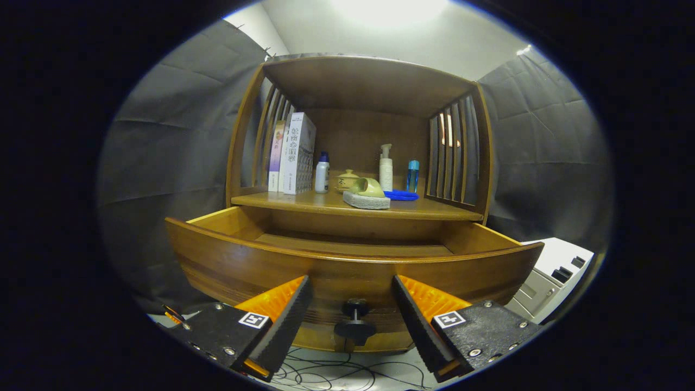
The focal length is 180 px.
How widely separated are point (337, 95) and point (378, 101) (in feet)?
0.45

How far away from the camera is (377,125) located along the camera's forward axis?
0.61m

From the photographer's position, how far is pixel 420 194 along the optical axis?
65.2 centimetres

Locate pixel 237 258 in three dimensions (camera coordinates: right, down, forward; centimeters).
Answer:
(-11.7, 6.6, 14.6)

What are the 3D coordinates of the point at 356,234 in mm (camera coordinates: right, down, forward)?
(12, 97, 472)

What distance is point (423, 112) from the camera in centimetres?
54.0

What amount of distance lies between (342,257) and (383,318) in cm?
9.3

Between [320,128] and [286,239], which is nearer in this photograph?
[286,239]

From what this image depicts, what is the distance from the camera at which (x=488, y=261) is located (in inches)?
5.48

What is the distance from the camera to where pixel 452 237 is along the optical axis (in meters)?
0.39

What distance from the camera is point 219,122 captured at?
651 mm

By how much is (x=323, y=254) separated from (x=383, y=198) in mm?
196

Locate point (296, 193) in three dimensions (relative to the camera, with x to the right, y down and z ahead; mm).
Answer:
(-140, -26, 432)

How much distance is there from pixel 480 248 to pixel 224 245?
0.40 m

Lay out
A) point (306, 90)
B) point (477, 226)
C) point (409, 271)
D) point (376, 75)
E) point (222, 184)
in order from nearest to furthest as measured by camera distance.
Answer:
point (409, 271), point (477, 226), point (376, 75), point (306, 90), point (222, 184)

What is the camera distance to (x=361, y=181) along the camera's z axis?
36.7cm

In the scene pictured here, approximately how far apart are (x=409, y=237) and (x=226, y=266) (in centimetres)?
44.3

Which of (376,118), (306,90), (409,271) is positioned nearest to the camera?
(409,271)

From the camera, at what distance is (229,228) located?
275 millimetres

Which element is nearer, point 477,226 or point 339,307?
point 339,307

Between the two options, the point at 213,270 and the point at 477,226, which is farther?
the point at 477,226

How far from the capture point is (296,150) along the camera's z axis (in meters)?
0.41

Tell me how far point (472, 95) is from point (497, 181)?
0.91m
